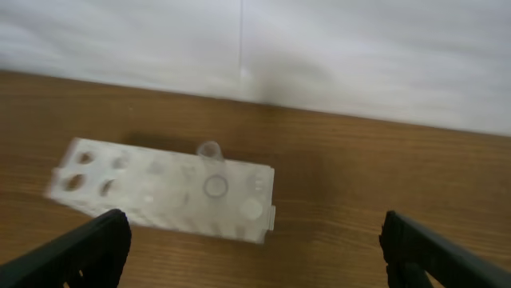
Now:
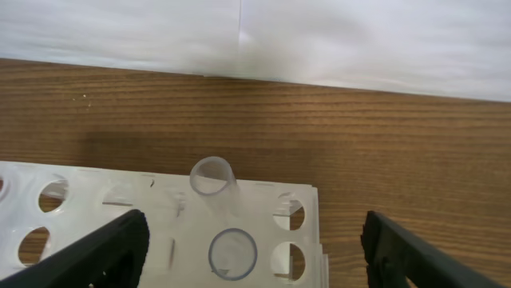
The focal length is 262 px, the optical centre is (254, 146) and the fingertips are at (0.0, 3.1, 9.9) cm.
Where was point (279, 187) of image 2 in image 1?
[251, 167]
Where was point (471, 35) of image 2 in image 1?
[405, 81]
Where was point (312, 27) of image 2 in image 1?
[291, 70]
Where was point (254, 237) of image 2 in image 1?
[228, 183]
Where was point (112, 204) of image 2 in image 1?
[153, 172]
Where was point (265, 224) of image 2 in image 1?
[240, 188]
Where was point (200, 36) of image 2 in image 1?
[213, 71]
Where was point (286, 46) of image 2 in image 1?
[274, 80]
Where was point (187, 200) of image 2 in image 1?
[195, 170]
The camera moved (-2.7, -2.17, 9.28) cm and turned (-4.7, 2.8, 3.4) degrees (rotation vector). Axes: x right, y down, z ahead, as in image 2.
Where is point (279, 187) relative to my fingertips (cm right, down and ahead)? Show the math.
Match in image 1: (251, 167)
Lens distortion: small
Corrected for the turn = (251, 167) rotated by (4.7, -2.8, -3.4) degrees = (239, 146)
Shift in y = 146 − 187 = -41 px
Pixels from centre = 146 − 146 = 0 px
Depth = (focal length × move down − pixels from centre × move ahead) / shift = (262 × (-2.17) − 0 × 9.28) / (-41) = (-568.54 − 0) / (-41) = -568.54 / (-41) = 13.9 cm
Right of the camera = (x − centre x) × depth / focal length = (279 − 254) × 13.9 / 262 = 1.3 cm
Down from the camera = (y − centre y) × depth / focal length = (187 − 146) × 13.9 / 262 = 2.2 cm
From the fingertips = (right, down, depth) − fingertips = (1.3, 2.2, 13.9) − (0.0, 3.1, 9.9) = (1.3, -0.9, 4.0) cm
Between the fingers? no
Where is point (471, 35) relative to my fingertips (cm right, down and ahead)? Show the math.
Match in image 1: (405, 81)
Lens distortion: small
Corrected for the turn = (405, 81) rotated by (4.7, -2.8, -3.4) degrees = (387, 51)
Shift in x = 387 − 471 = -84 px
Pixels from centre = 387 − 254 = 133 px
Depth = (focal length × move right − pixels from centre × move ahead) / shift = (262 × (-2.7) − 133 × 9.28) / (-84) = (-707.4 − 1234.24) / (-84) = -1941.64 / (-84) = 23.1 cm
Right of the camera ≈ 19.3 cm
Down from the camera ≈ -9.9 cm
From the fingertips = (right, down, depth) − fingertips = (19.3, -9.9, 23.1) − (0.0, 3.1, 9.9) = (19.3, -13.0, 13.2) cm
Between the fingers? no
